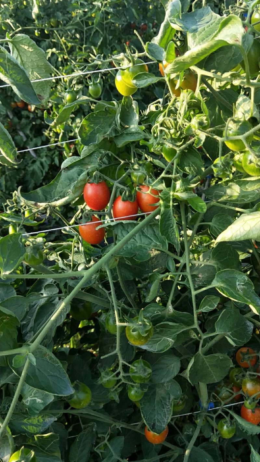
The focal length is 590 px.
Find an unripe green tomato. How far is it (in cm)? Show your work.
Pixel: (80, 396)
Opposite edges: (77, 408), (82, 382)
Size in the image = √((82 - 77)² + (408 - 382)²) = 26 px
Physical size ≈ 3.5 cm
Depth = focal length × physical size / size in the image = 590 × 3.5 / 26 = 79.4 cm
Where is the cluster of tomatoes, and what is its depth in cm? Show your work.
Pixel: (119, 208)
Opposite edges: (78, 227), (158, 191)
Size in the image = √((158 - 78)² + (227 - 191)²) = 88 px
Physical size ≈ 10.7 cm
Depth = focal length × physical size / size in the image = 590 × 10.7 / 88 = 71.7 cm
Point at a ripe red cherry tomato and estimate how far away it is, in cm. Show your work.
Pixel: (96, 195)
Opposite edges: (93, 183), (100, 210)
Size in the image = √((100 - 93)² + (210 - 183)²) = 28 px
Physical size ≈ 3.4 cm
Depth = focal length × physical size / size in the image = 590 × 3.4 / 28 = 71.6 cm
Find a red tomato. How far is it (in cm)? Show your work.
Pixel: (92, 231)
Opposite edges: (86, 223), (98, 243)
Size in the image = √((98 - 86)² + (243 - 223)²) = 23 px
Physical size ≈ 2.9 cm
Depth = focal length × physical size / size in the image = 590 × 2.9 / 23 = 74.4 cm
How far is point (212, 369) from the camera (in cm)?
74.4
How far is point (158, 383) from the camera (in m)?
0.783
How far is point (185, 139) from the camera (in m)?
0.692
